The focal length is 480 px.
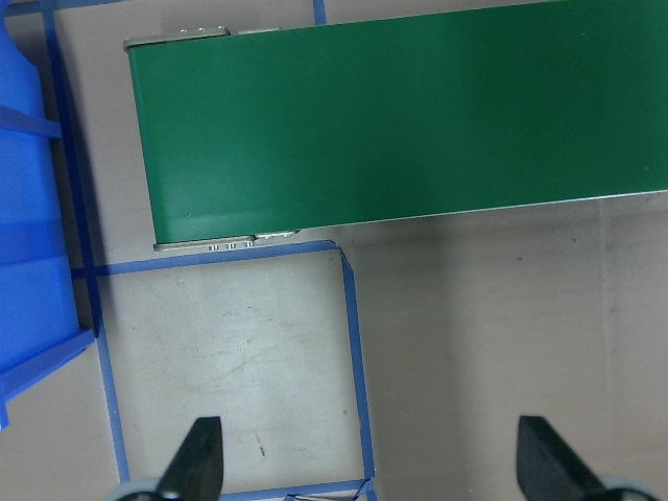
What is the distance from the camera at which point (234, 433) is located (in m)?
0.471

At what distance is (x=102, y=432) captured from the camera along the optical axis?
47.0cm

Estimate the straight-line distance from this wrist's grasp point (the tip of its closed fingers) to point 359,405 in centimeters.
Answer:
32.1

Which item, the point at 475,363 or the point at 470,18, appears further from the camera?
the point at 475,363

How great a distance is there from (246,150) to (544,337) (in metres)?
0.323

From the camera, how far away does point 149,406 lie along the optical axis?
467 mm

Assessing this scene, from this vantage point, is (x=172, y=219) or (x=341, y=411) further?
(x=341, y=411)

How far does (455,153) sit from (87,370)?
0.390 meters

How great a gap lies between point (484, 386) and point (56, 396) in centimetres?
41.2

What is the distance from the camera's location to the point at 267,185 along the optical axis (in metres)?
0.376

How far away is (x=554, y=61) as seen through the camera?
368mm

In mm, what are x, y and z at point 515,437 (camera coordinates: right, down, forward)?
(174, 181, 472)

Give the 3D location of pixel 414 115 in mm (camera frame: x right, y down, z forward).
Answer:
(60, -105, 371)

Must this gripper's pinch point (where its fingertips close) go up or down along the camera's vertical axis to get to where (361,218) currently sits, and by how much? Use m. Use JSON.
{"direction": "up", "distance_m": 0.084}

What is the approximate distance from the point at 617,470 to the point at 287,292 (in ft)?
1.213

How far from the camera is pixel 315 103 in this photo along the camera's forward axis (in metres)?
0.370

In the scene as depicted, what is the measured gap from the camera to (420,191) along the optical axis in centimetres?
37.6

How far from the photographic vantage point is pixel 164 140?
1.220ft

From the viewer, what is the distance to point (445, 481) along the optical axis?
1.564ft

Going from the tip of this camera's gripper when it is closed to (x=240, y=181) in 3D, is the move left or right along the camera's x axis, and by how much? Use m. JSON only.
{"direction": "left", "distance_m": 0.087}

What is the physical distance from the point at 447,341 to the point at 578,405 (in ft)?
0.473

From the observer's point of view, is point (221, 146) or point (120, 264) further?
point (120, 264)

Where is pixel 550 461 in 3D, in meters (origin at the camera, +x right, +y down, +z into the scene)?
(0.054, 0.053, 0.123)

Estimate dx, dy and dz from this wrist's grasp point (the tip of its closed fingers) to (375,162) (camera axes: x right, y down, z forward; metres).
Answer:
(0.017, -0.127, 0.214)

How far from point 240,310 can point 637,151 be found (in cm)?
35.9
